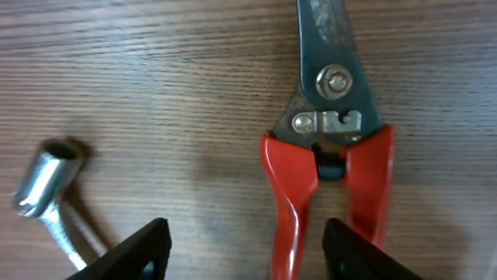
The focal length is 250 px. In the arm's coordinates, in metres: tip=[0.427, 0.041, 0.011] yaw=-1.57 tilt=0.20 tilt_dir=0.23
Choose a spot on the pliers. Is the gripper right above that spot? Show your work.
Pliers: pixel (331, 113)
Where the gripper would land: (248, 200)
Offset right in the image ~ 0.030 m
Offset up in the image ~ 0.044 m
Image right, in the arm's axes = (cos(yaw), sin(yaw)) = (cos(-1.57), sin(-1.57)) = (0.001, -1.000)
Image up, in the arm's axes = (-sin(yaw), cos(yaw)) = (1.000, 0.001)
Move = offset right * image right + offset up * image up = 0.030 * (0.001, -1.000) + 0.044 * (1.000, 0.001) = (0.044, -0.030) m
New position = tip + move = (0.427, 0.041) + (0.044, -0.030) = (0.471, 0.011) m
Length of the move = sqrt(0.044**2 + (-0.030)**2) = 0.053 m
Lined up (within 0.02 m)? 0.053 >= 0.02, so no
